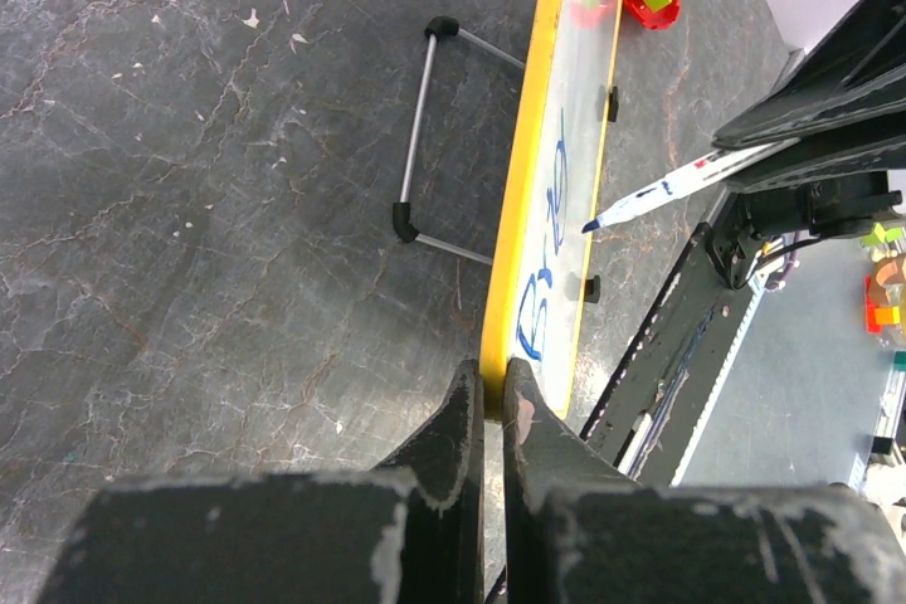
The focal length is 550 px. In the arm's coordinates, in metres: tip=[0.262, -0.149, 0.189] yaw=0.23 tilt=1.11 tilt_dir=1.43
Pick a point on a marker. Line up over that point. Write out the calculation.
Marker: at (711, 169)
Spot straight below the gripper: (299, 368)
Error right in the picture ≈ 0.076 m
Error up in the picture ≈ 0.067 m
Picture right, in the arm's axes = (cos(yaw), sin(yaw)) = (cos(0.23), sin(0.23)) = (0.974, 0.228)
Picture up, in the arm's axes = (-sin(yaw), cos(yaw)) = (-0.228, 0.974)
Move = error right × picture right + error up × picture up = 0.076 × (0.974, 0.228) + 0.067 × (-0.228, 0.974) = (0.059, 0.083) m
New position = tip + move = (0.262, -0.149) + (0.059, 0.083) = (0.321, -0.066) m
Distance to move = √(0.059² + 0.083²) = 0.102 m
Lined up already (within 0.02 m)? 0.102 ≥ 0.02, so no
